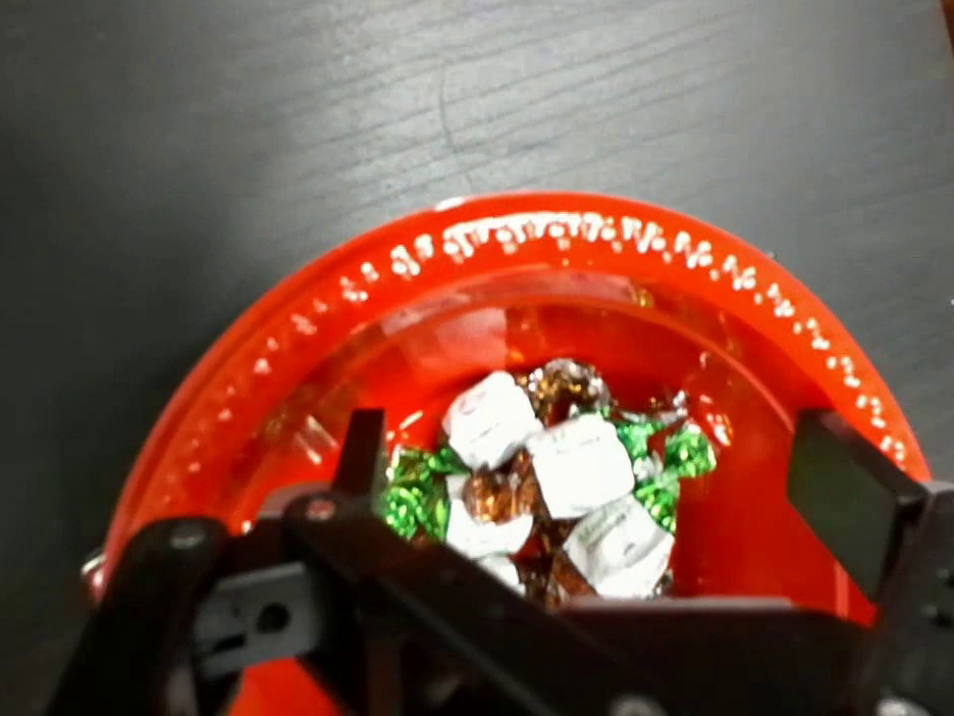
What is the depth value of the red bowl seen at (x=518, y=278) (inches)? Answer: The depth is 5.8 in.
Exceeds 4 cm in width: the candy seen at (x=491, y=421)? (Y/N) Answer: N
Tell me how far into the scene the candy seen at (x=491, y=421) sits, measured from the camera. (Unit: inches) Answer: 7.1 in, roughly.
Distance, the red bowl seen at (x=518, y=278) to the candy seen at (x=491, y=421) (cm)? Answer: About 4.7 cm.
